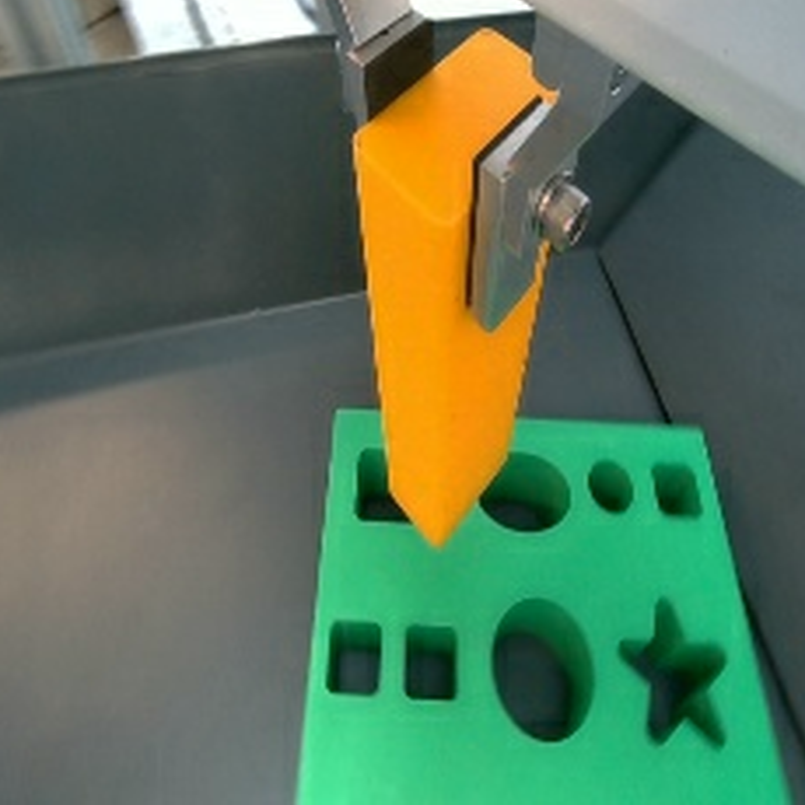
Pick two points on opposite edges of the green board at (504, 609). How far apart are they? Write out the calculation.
Real size ≈ 22.8 cm
Edge pixels: (316, 609), (743, 609)
Apparent size = 743 - 316 = 427 px
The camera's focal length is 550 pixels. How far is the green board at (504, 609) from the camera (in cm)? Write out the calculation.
Distance from the camera = focal length × real size / apparent size = 550 × 22.8 / 427 = 29.4 cm
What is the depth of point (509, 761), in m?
0.26
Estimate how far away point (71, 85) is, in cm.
32.7
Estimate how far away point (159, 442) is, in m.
0.38
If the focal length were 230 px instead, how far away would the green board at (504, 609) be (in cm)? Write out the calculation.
Distance from the camera = focal length × real size / apparent size = 230 × 22.8 / 427 = 12.3 cm
